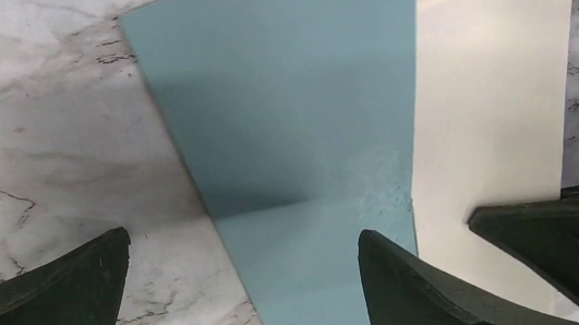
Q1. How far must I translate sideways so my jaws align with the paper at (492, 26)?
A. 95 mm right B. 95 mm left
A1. A. 95 mm right

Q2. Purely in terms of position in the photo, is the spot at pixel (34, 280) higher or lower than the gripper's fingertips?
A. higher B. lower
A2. B. lower

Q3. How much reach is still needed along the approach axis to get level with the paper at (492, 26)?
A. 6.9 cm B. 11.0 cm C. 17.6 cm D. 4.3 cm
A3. A. 6.9 cm

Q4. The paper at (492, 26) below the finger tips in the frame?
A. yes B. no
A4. B. no

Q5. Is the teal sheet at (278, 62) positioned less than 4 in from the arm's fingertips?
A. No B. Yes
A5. B. Yes

